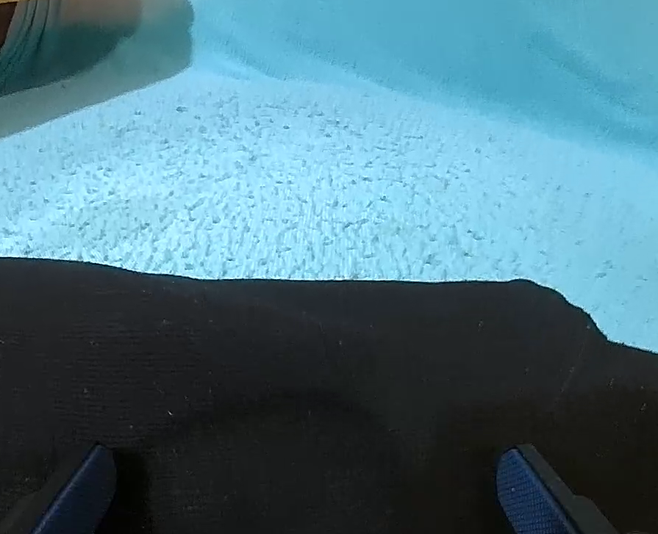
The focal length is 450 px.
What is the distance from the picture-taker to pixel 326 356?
0.129 meters

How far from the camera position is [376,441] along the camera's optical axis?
0.113 meters

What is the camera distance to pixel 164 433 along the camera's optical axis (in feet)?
0.349

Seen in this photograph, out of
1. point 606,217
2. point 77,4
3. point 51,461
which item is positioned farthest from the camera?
point 77,4

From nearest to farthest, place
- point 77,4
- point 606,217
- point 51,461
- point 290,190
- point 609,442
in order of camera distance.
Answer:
1. point 51,461
2. point 609,442
3. point 290,190
4. point 606,217
5. point 77,4

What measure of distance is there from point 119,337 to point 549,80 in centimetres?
58.5

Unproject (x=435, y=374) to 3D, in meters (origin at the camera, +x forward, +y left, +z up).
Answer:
(0.130, -0.032, -0.032)

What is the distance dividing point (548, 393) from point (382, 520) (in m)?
0.067

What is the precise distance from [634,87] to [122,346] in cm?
68.0

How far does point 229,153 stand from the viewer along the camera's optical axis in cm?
30.0

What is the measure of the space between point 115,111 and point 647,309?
0.448m

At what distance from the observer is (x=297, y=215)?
24.0 cm

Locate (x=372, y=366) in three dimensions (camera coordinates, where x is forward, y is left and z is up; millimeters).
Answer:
(130, -13, -29)

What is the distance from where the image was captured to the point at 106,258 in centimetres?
18.9

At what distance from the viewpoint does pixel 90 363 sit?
0.113m

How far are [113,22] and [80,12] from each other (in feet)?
0.185

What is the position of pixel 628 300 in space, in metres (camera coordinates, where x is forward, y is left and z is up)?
(0.229, -0.179, -0.015)

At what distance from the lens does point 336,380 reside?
124mm

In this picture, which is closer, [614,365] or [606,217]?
[614,365]

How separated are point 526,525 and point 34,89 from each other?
2.092 feet

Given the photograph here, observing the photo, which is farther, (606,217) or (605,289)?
(606,217)

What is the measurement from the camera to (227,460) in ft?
0.342

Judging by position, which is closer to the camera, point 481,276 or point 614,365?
point 614,365
